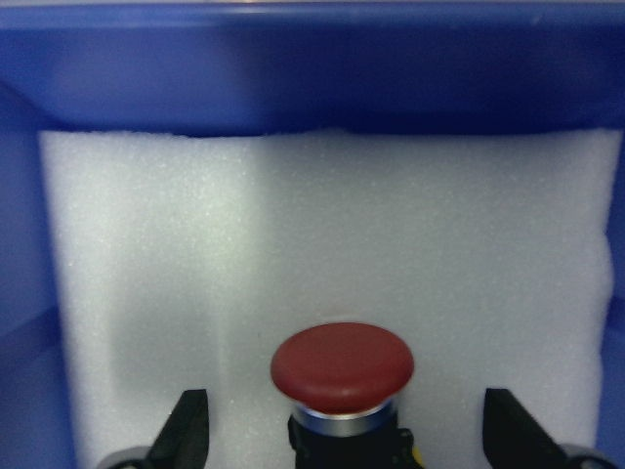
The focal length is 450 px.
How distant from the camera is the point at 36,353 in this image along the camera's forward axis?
128mm

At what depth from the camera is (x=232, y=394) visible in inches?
5.74

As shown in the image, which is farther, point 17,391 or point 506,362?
point 506,362

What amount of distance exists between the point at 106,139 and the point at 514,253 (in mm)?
127

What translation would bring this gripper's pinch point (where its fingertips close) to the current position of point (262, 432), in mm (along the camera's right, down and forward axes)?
(-30, 7, -12)

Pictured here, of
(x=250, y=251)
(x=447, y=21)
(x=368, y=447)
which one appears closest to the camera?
(x=447, y=21)

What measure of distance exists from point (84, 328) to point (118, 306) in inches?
0.51

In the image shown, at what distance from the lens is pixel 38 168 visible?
12.9 centimetres

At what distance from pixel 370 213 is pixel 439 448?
3.28 inches

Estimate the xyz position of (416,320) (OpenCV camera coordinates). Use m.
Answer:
(0.032, 0.027, 0.144)

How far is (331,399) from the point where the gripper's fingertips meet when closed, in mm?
54

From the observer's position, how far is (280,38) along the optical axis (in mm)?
99

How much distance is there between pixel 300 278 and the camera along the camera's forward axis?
0.460ft

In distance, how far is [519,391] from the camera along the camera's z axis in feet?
0.488

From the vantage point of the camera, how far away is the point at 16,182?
120mm

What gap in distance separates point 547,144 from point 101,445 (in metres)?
0.169

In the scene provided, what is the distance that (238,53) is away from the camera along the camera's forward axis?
0.103 metres

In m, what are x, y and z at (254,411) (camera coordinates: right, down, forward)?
(-0.020, 0.057, 0.147)

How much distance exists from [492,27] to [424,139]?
0.135ft

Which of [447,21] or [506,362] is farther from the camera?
[506,362]

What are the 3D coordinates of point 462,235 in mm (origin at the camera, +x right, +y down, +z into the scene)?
(45, 0, 139)

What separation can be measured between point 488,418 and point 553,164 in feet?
0.265

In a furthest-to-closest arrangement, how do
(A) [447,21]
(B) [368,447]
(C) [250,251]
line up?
1. (C) [250,251]
2. (B) [368,447]
3. (A) [447,21]

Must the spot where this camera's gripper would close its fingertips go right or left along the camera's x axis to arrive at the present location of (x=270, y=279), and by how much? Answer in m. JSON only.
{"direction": "left", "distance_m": 0.026}

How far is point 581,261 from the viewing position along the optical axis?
5.56 inches

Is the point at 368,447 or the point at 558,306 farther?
the point at 558,306
